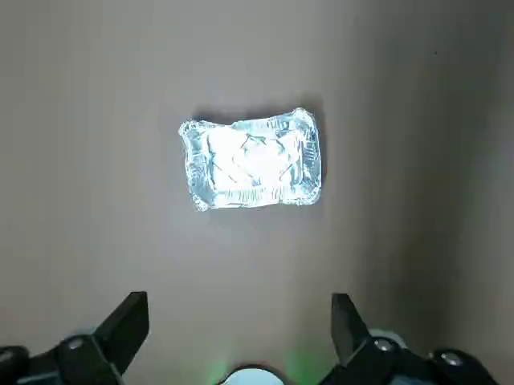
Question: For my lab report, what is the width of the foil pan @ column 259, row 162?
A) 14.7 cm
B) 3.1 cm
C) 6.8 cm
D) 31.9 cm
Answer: A) 14.7 cm

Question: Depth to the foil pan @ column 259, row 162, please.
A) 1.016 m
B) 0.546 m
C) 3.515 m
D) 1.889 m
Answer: B) 0.546 m

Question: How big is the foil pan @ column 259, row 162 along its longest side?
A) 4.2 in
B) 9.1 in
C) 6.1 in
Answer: B) 9.1 in

